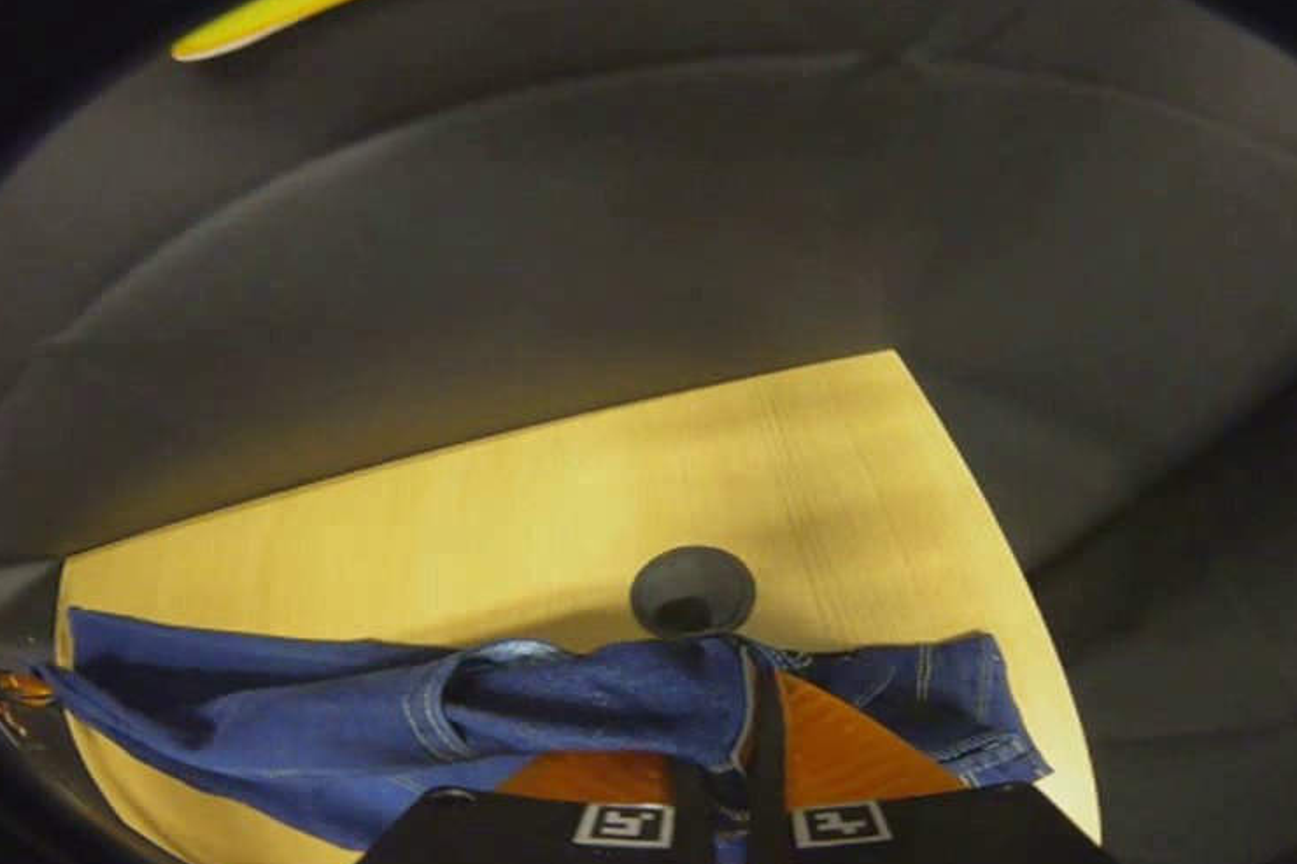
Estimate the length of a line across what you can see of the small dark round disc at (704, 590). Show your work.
Physical span ≈ 5.2 cm
Edges: (629, 594), (755, 588)
Apparent span = √((755 - 629)² + (594 - 588)²) = 126 px
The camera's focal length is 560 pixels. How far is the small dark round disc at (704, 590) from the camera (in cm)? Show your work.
Depth = focal length · physical span / apparent span = 560 · 5.2 / 126 = 23.1 cm
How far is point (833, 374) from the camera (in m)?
0.29
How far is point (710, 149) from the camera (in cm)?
15.1
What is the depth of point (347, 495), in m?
0.28
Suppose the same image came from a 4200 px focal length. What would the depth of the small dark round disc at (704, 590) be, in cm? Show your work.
Depth = focal length · physical span / apparent span = 4200 · 5.2 / 126 = 173.3 cm
